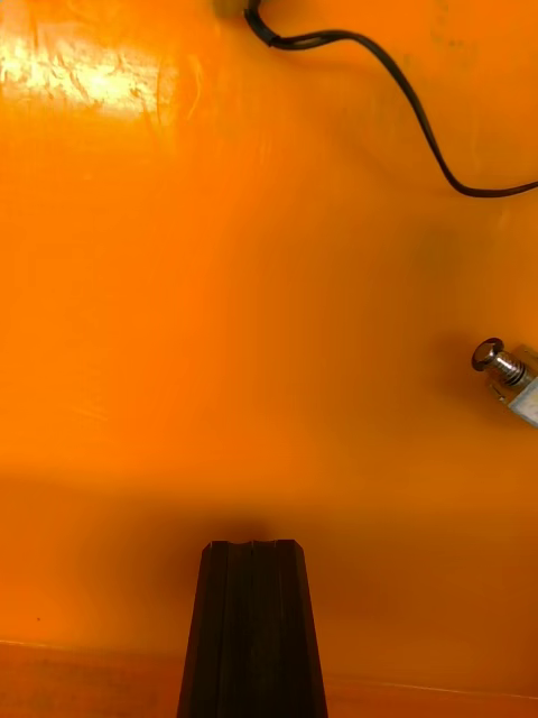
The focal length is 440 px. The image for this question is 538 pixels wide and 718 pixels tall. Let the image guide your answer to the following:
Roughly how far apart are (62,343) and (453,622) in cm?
11.8

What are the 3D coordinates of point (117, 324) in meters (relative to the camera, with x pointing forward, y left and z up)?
(0.085, 0.027, 0.004)

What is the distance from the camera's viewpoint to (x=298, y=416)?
0.302 feet

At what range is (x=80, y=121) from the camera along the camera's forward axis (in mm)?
73

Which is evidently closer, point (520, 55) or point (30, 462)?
point (520, 55)

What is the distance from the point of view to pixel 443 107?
0.07m

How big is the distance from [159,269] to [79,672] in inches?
4.22

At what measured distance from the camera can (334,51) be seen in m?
0.07

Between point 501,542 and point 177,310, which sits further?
point 501,542

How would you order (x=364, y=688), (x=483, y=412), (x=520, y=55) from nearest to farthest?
1. (x=520, y=55)
2. (x=483, y=412)
3. (x=364, y=688)

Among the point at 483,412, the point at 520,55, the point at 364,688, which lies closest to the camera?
the point at 520,55

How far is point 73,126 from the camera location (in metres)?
0.07

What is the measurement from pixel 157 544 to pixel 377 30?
110 mm

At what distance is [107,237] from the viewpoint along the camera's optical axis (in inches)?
3.11

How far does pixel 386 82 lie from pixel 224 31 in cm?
2.7

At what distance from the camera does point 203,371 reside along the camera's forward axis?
0.09 metres

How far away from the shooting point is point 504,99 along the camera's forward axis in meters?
0.07

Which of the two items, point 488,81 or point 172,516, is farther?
point 172,516

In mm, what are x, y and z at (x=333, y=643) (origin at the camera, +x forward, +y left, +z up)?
(115, -20, -78)

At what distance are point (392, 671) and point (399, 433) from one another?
7.5 cm

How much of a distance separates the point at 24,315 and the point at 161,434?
0.04m

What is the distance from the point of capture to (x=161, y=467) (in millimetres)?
96

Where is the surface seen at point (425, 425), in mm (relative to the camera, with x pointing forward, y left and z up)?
(93, -35, -16)
